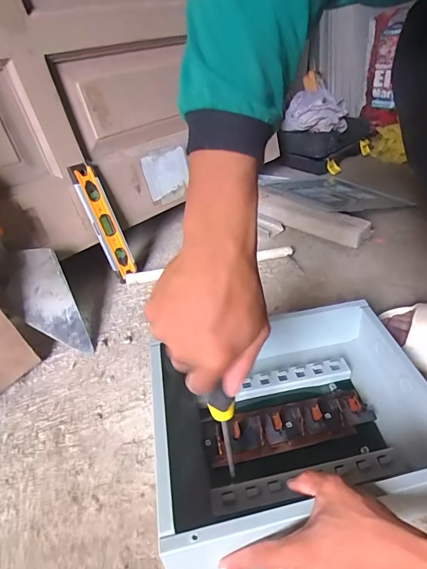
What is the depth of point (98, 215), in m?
0.68
